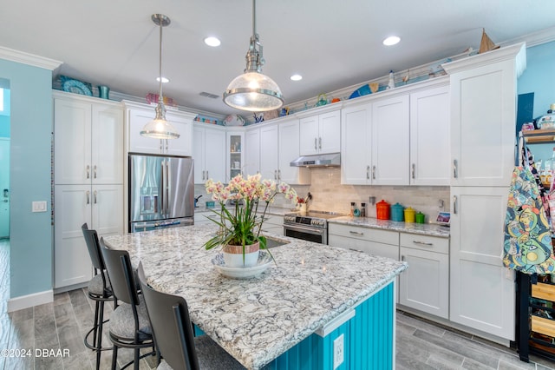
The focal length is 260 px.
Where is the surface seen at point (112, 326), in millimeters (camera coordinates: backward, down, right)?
(-1454, 789, -925)

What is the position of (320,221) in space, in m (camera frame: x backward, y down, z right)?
(-3.43, 0.49, 0.57)

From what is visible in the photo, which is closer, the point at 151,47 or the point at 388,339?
the point at 388,339

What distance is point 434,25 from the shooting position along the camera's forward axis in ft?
7.52

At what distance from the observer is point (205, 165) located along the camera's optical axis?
478 cm

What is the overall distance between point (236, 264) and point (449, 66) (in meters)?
2.61

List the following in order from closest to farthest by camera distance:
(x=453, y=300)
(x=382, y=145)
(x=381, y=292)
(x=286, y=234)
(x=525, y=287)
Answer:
(x=381, y=292)
(x=525, y=287)
(x=453, y=300)
(x=382, y=145)
(x=286, y=234)

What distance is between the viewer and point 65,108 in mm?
3314

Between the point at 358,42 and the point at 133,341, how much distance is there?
300cm

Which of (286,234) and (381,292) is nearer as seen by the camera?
(381,292)

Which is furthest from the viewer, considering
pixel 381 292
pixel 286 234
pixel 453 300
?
pixel 286 234

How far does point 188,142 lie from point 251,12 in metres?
2.60

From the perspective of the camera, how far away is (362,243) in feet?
9.93

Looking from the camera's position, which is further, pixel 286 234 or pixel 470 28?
pixel 286 234

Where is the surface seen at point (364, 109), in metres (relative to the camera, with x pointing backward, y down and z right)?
(-3.39, -0.99, 1.14)

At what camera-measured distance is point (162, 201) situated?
383cm

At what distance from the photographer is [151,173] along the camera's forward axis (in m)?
3.76

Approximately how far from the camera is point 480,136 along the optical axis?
7.57 ft

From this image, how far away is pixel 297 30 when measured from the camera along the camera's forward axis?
7.84 ft

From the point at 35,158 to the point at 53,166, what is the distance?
1.01 feet

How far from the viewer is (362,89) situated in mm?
3518

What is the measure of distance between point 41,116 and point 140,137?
3.53 feet

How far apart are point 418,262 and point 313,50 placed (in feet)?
8.06
